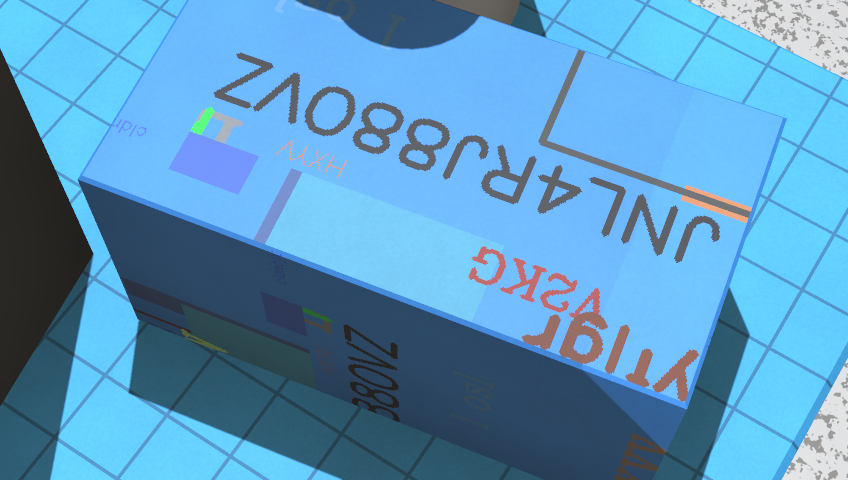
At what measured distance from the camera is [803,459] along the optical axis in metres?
1.15

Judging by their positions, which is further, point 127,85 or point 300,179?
point 127,85

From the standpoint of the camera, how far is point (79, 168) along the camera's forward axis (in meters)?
0.36

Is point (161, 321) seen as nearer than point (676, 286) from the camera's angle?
No

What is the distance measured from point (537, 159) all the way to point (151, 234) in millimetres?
81

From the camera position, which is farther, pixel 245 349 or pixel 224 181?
pixel 245 349

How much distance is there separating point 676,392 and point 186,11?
5.10 inches

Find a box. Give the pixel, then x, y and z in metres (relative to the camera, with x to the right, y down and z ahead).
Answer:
[435, 220], at (0.002, -0.004, 0.271)

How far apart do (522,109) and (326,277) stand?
5.4 centimetres

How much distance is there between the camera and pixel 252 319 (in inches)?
11.98

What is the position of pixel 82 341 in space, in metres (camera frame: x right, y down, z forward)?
(-0.082, 0.024, 0.334)

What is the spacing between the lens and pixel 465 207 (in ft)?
0.89

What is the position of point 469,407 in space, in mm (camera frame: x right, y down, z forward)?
(10, 36, 297)

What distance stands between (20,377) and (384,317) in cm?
10.6

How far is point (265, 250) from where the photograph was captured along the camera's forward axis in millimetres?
269

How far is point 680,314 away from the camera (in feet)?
0.86

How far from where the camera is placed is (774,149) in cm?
27.9

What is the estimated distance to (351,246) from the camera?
0.27 m
